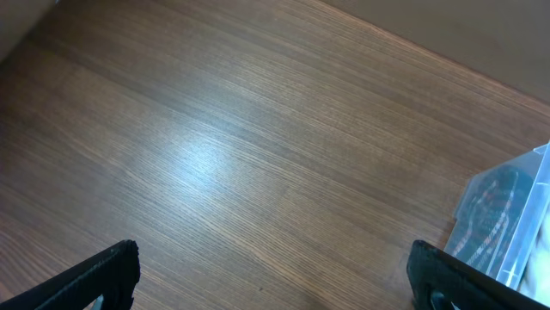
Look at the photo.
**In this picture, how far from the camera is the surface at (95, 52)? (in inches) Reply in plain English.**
Relative to the camera, the surface at (95, 52) sits at a depth of 16.8 inches.

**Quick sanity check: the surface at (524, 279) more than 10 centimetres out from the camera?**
yes

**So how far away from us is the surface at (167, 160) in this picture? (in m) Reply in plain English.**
The distance from the camera to the surface at (167, 160) is 0.381 metres.

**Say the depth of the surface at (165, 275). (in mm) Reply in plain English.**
Seen from the camera, the surface at (165, 275) lies at a depth of 342 millimetres.

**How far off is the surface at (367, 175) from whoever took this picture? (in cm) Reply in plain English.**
The camera sees the surface at (367, 175) at a depth of 37.2 centimetres.

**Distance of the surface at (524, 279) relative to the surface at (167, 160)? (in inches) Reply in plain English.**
Between the surface at (167, 160) and the surface at (524, 279), the distance is 15.8 inches.

